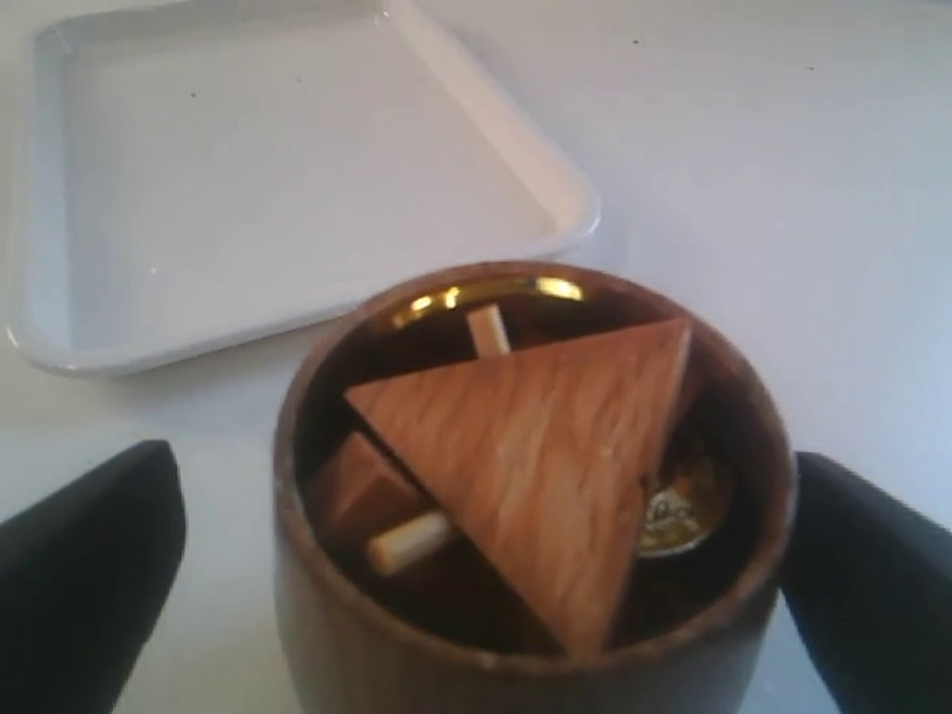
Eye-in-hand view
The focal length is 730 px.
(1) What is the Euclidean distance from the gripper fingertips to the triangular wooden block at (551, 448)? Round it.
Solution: Something like 4 cm.
